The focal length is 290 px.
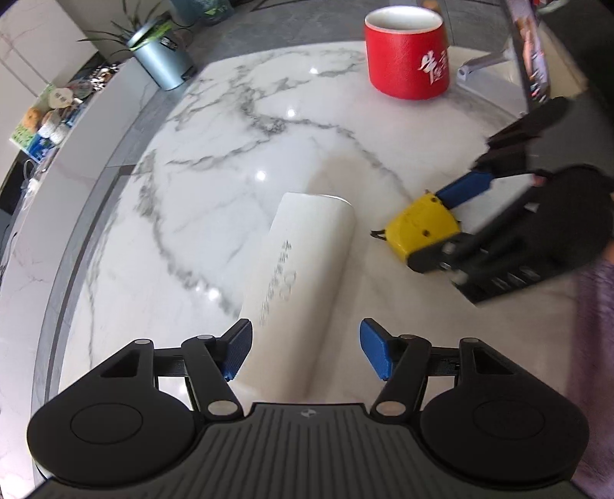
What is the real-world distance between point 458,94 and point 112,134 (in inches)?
65.64

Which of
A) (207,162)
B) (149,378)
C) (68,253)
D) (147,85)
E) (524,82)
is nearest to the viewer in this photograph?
(149,378)

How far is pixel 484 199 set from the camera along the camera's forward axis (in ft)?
0.696

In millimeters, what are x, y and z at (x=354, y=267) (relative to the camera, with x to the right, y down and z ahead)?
(37, 8, 225)

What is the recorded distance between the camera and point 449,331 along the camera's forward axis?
0.609 feet

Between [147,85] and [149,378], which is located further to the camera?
[147,85]

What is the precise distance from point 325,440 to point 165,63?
69.45 inches

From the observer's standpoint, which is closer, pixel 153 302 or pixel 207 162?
pixel 153 302

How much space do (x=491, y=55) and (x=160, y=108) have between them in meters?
1.591

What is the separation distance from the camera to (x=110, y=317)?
285mm

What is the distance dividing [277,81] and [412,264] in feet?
1.072

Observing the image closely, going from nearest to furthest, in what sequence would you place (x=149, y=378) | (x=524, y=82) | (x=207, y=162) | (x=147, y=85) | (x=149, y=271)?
(x=149, y=378) < (x=524, y=82) < (x=149, y=271) < (x=207, y=162) < (x=147, y=85)

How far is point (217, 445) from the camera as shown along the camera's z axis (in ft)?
0.151

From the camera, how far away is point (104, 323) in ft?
0.938

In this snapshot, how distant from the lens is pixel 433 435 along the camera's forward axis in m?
0.047

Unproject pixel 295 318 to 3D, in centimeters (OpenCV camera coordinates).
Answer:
(-0.8, 4.2, 19.3)

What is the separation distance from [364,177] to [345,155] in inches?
1.33

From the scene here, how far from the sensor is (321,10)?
129.7cm

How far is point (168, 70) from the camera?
1.227m

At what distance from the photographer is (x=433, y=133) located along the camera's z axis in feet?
0.820

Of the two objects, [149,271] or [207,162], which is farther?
[207,162]

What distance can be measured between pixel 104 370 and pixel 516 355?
0.784ft

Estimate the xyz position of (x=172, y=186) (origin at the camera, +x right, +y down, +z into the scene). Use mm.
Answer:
(-172, -89, 329)
